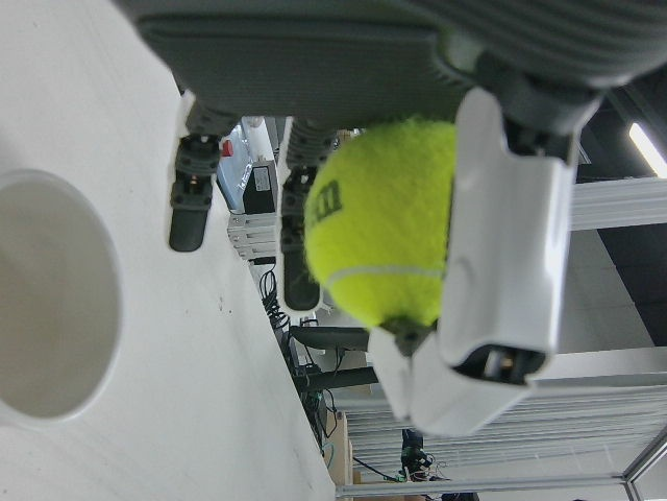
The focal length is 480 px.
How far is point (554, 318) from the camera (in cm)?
7.7
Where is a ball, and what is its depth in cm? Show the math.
Pixel: (386, 219)
Endpoints: (367, 330), (385, 124)
Span in the image = sqrt((385 - 367)**2 + (330 - 124)**2) = 207 px
Real span ~ 5.0 cm
Depth = focal length * real span / span in the image = 480 * 5.0 / 207 = 11.6 cm
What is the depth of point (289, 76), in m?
0.095
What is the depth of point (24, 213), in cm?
18.8
